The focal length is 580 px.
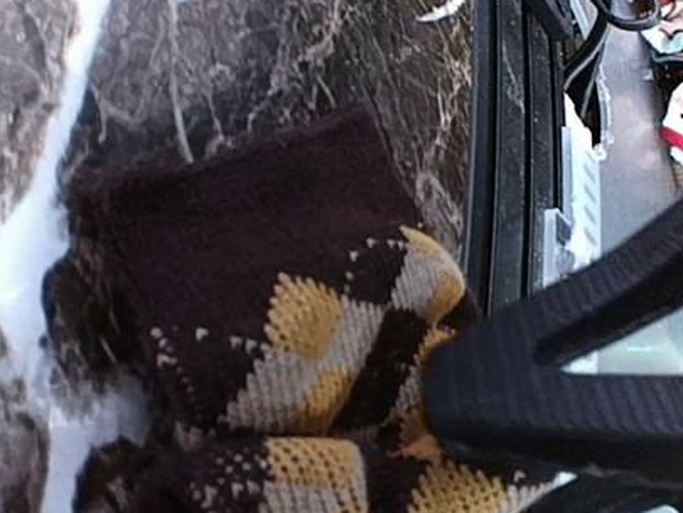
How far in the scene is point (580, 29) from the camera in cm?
28.7

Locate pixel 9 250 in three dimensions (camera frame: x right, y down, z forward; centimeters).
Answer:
(-4.4, -0.1, 6.9)

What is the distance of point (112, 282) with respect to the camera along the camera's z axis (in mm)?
80

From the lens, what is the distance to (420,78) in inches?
6.09

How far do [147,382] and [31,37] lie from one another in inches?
2.16

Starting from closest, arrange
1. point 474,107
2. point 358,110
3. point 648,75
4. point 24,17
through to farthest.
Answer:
point 24,17 → point 358,110 → point 474,107 → point 648,75

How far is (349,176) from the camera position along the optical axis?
0.370ft

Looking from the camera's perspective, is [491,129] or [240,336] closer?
[240,336]

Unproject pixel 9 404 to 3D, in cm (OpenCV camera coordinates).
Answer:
(-4.4, 1.9, 6.6)

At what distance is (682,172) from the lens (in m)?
0.517

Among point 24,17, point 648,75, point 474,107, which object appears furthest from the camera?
point 648,75

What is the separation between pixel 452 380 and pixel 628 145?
33.4 centimetres

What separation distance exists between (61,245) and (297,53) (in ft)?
0.217

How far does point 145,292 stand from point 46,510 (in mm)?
34

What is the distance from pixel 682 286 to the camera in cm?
7.5

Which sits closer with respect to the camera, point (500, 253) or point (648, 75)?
point (500, 253)

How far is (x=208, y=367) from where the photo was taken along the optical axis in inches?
2.94

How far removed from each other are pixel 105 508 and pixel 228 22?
0.285 ft

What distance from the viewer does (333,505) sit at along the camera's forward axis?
0.071m

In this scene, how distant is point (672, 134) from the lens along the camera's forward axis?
47.7 cm

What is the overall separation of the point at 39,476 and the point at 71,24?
6.7 centimetres

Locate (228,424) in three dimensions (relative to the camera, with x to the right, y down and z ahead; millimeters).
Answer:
(-16, 23, 76)
